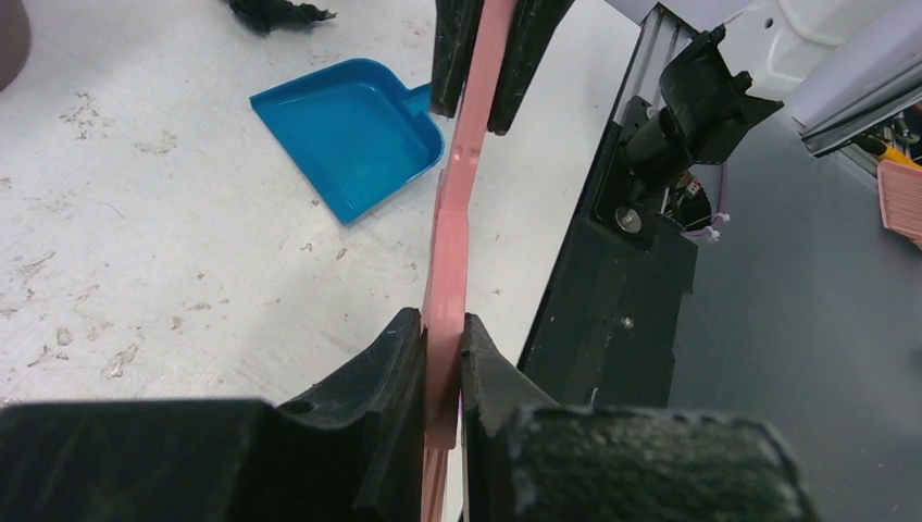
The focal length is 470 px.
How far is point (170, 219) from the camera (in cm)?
30.9
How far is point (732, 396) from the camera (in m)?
0.433
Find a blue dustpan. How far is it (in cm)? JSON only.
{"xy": [350, 124], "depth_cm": 39.0}
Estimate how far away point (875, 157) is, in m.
0.734
